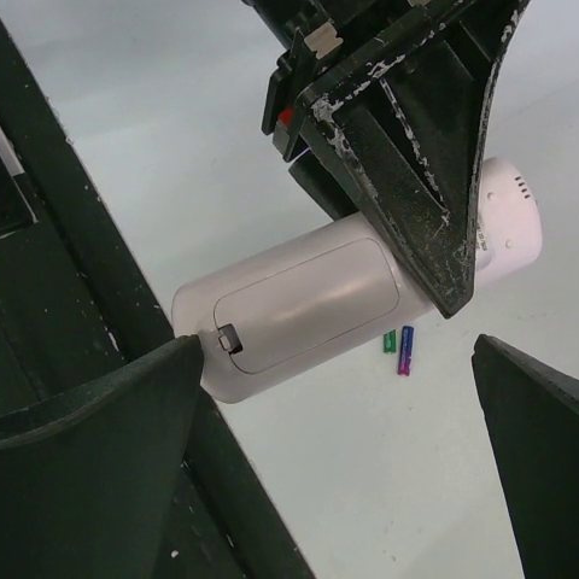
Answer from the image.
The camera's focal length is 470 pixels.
(1) The green battery @ (386, 346): nearer than 130 mm to the end effector's fingertips?
Solution: No
(2) how far forward along the gripper's axis is the purple-blue battery @ (402, 370) relative to the finger tips
Solution: 119 mm
(3) distance left right from fingers to the purple-blue battery @ (402, 370)?
Solution: 54 mm to the right
